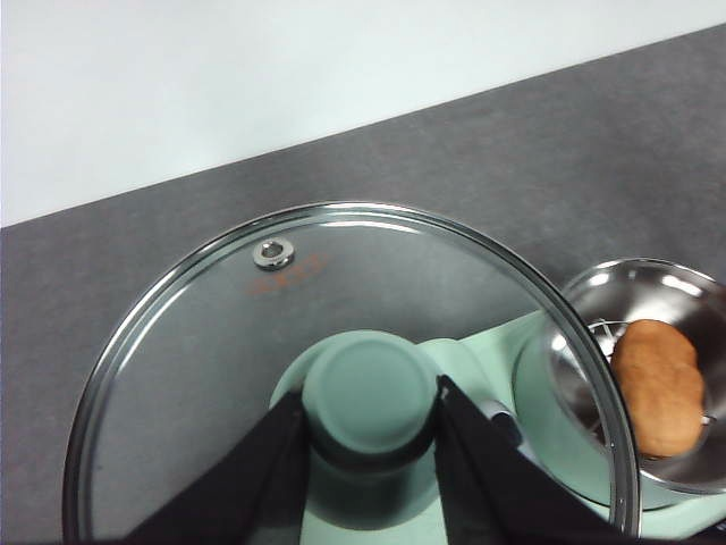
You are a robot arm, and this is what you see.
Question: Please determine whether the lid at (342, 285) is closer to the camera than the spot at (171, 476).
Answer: no

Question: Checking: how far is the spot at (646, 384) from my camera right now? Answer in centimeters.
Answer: 33.3 centimeters

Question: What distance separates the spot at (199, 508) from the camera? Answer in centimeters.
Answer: 7.4 centimeters

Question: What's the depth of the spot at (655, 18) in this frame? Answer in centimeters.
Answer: 68.2 centimeters

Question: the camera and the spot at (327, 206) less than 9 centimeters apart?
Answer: no

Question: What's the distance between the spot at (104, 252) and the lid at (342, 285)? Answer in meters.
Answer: 0.450 meters

